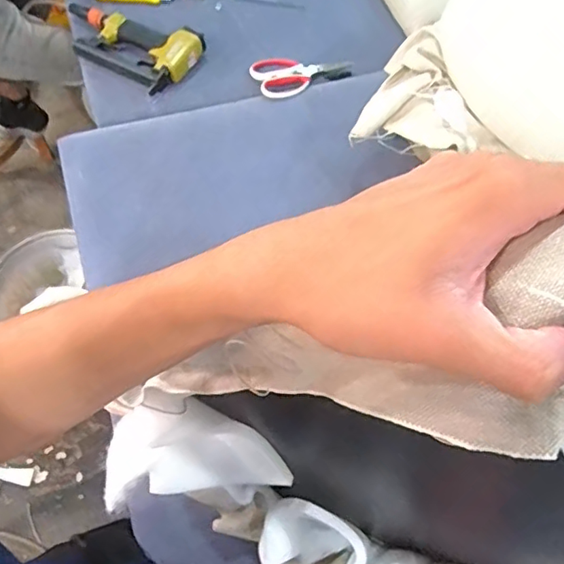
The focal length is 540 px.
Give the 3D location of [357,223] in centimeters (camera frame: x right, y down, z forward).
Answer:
(2.8, -2.2, 20.1)

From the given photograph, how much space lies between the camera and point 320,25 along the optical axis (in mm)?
1023

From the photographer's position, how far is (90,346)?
0.797 ft

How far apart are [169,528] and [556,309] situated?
56.3cm

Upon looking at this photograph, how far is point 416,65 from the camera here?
2.467 ft

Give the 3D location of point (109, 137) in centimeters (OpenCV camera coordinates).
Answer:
(-27.3, -22.9, 85.9)

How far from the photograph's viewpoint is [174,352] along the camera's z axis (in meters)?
0.244

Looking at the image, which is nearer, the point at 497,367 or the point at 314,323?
the point at 497,367

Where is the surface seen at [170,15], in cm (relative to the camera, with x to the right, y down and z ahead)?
(-20.5, -49.0, 99.8)

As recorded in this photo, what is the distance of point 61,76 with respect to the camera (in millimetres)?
1306

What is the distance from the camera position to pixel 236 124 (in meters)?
0.872

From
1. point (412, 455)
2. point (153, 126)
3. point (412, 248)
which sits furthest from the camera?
point (153, 126)

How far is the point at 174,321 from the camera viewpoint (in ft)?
0.745

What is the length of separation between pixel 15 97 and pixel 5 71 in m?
0.237

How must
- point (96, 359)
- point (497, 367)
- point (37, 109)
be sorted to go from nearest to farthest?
point (497, 367), point (96, 359), point (37, 109)

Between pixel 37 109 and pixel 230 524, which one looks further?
pixel 37 109

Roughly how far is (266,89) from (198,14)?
23.3 cm

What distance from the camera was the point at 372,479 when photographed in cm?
58.4

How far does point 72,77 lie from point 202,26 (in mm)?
486

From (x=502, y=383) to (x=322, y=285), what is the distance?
0.224 feet

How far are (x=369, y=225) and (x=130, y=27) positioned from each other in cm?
90.2

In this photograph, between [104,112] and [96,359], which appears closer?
[96,359]

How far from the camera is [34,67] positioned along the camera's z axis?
121.1 centimetres
